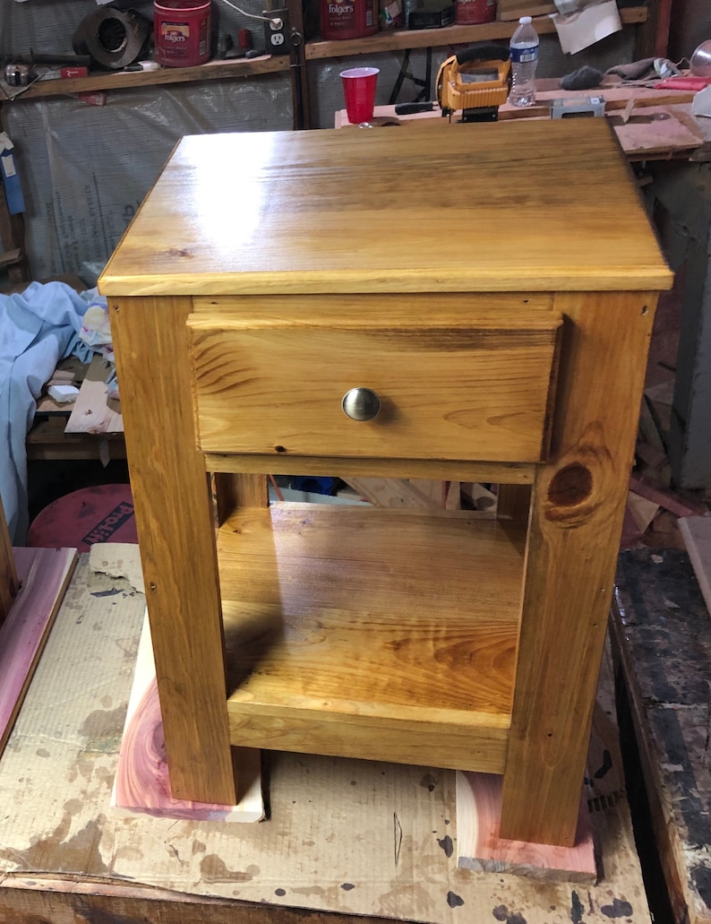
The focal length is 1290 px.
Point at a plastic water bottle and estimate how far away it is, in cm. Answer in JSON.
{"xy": [524, 63], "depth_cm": 272.7}
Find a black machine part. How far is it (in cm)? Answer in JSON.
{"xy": [113, 37], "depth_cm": 311.3}
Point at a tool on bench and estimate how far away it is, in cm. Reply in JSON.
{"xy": [475, 82], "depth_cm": 251.0}
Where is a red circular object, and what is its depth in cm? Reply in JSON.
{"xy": [86, 519], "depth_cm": 253.8}
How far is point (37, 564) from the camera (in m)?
2.117
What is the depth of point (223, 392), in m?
1.547
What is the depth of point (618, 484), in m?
1.560
